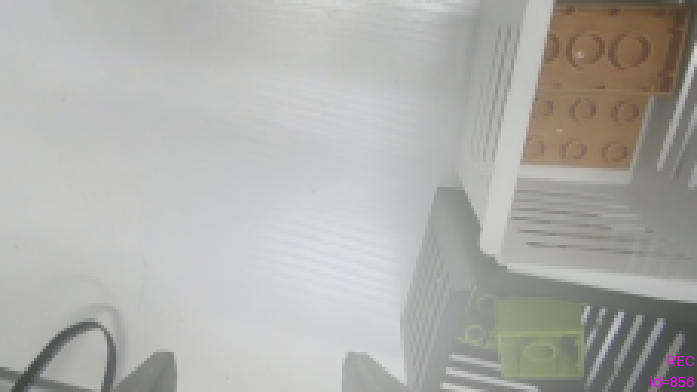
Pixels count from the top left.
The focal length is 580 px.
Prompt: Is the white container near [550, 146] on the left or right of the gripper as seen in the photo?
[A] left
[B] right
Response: B

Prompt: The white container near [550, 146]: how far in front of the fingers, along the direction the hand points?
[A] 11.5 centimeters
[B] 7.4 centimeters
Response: A

